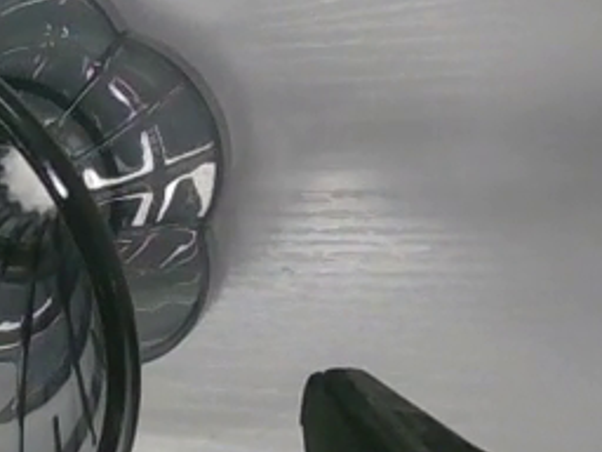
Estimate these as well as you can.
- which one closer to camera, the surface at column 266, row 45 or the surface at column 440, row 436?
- The surface at column 440, row 436
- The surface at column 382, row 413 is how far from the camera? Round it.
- 12cm
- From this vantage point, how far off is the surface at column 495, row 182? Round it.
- 21cm
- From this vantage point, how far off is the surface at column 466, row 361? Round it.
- 22cm
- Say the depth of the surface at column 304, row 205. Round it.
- 22cm
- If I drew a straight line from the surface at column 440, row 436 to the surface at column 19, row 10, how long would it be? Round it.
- 13cm
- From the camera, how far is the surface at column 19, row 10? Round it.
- 20cm
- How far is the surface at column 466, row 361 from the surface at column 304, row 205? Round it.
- 5cm
